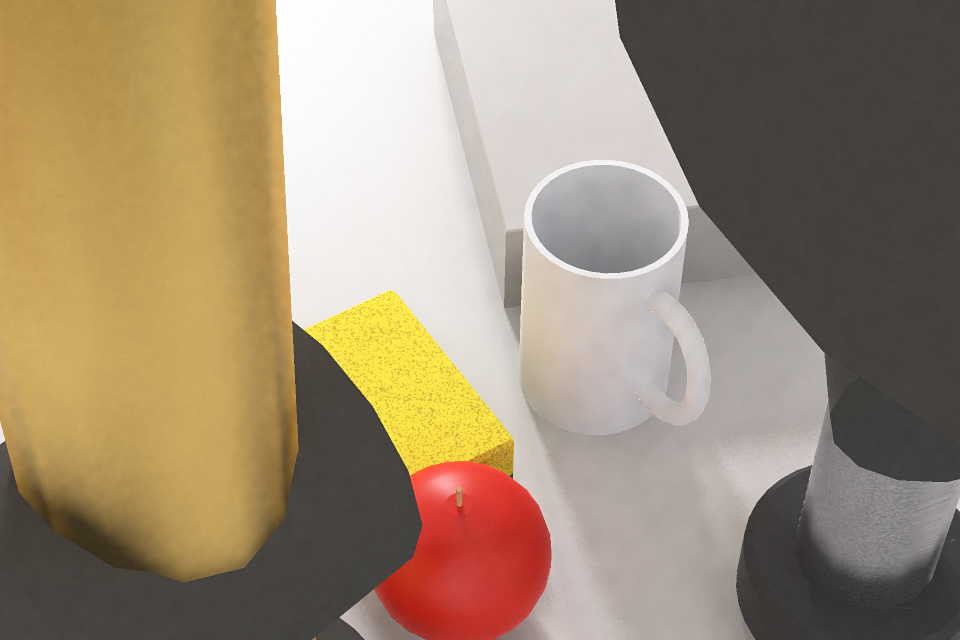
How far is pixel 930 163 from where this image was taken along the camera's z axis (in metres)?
0.209

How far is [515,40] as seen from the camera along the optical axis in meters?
0.943

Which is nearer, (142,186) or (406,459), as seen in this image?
(142,186)

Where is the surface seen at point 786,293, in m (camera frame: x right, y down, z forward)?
(0.039, -0.003, 0.242)

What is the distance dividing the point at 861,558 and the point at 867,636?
1.47 inches

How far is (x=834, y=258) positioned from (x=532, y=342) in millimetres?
598

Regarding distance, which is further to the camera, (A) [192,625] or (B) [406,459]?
(B) [406,459]

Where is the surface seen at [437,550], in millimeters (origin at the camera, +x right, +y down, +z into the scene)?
(-16, 89, 734)

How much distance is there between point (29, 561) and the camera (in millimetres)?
537

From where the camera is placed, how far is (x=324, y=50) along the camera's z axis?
3.341 feet

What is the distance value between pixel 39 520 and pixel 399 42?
52.7 centimetres

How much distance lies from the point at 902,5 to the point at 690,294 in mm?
709

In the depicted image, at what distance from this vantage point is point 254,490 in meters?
0.540

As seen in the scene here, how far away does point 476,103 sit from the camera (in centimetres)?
91.4

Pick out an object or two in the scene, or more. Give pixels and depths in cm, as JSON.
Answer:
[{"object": "mug", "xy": [606, 320], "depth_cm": 79.1}]

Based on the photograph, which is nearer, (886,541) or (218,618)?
(218,618)

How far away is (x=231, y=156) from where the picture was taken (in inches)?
17.07

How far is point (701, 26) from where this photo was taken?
0.225m
